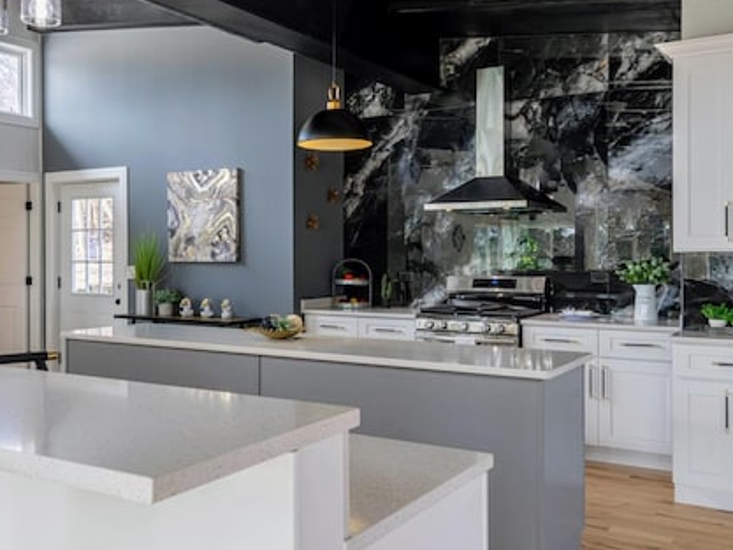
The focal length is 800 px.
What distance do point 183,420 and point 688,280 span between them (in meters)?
4.60

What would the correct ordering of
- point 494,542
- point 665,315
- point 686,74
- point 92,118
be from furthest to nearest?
point 92,118, point 665,315, point 686,74, point 494,542

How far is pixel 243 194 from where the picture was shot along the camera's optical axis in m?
6.33

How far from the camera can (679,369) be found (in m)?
4.44

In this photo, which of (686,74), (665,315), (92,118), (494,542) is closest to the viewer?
(494,542)

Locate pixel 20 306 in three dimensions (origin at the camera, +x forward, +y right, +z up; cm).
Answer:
(730, -321, -29)

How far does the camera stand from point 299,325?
152 inches

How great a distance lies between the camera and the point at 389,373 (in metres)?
3.37

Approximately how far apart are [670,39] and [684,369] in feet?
7.70

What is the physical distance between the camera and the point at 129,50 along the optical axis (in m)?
6.87

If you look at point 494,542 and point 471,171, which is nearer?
point 494,542

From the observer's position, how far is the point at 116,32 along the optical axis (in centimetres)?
693

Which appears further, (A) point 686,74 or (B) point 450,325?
(B) point 450,325

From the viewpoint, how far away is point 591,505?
4360mm

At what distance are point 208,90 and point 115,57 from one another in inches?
42.7

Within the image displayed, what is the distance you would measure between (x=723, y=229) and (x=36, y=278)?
18.8 feet

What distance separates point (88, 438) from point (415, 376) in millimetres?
2275

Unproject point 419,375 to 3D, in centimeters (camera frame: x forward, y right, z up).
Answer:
(330, 21, -41)

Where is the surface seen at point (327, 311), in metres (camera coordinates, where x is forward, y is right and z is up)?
(6.08, -0.30, -0.28)

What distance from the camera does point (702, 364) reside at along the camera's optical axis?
14.3 ft

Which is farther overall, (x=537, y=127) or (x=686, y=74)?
(x=537, y=127)

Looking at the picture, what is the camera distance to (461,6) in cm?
492

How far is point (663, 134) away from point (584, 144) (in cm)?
53
